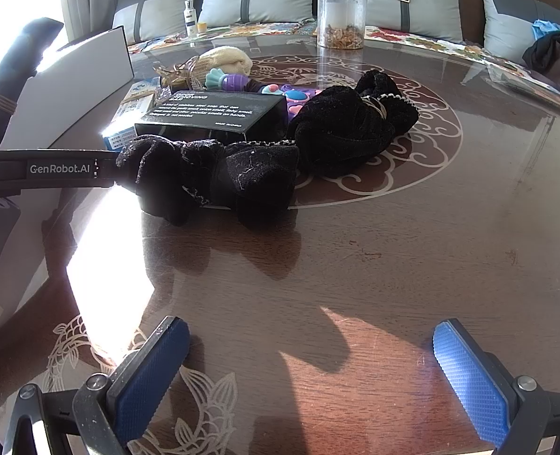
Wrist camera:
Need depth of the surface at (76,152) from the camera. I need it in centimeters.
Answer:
~12.8 cm
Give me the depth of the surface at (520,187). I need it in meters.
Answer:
~0.162 m
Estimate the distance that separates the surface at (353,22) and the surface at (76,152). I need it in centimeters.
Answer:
~45.2 cm
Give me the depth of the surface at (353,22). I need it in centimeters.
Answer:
~38.0 cm
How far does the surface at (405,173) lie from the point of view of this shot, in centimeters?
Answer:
~17.6 cm
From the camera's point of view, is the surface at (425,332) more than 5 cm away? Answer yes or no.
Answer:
yes
